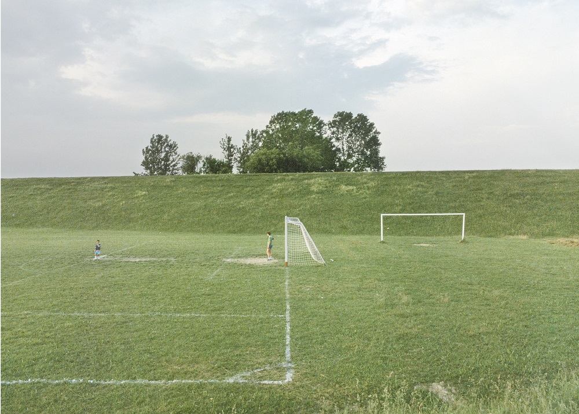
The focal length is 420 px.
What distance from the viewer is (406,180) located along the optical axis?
125 feet

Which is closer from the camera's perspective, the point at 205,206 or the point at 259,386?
the point at 259,386

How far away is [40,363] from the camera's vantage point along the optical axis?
6.39m

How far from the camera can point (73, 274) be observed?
1350 cm

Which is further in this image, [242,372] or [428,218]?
[428,218]

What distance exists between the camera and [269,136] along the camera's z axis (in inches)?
2552

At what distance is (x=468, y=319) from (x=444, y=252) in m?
10.7

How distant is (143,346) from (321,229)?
23.6 m

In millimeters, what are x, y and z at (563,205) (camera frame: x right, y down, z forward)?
(20522, -87, 31297)

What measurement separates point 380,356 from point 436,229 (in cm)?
2436

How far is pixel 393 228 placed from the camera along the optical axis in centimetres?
2994

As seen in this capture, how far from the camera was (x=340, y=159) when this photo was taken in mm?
69438

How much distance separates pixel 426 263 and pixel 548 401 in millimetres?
10091

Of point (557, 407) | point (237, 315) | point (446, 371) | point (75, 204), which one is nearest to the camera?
point (557, 407)

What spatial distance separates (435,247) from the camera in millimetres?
20531

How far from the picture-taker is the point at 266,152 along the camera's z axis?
56.4 m

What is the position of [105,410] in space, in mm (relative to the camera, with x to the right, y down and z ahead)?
(-2272, 2512, 5156)

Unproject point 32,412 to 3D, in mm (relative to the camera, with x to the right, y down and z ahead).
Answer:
(-3145, 2517, 5109)

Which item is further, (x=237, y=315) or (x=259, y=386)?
(x=237, y=315)

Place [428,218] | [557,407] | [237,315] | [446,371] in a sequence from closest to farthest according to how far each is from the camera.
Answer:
[557,407]
[446,371]
[237,315]
[428,218]

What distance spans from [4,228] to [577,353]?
3744 cm

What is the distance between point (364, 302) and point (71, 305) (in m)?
6.79

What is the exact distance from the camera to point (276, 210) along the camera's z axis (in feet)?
111
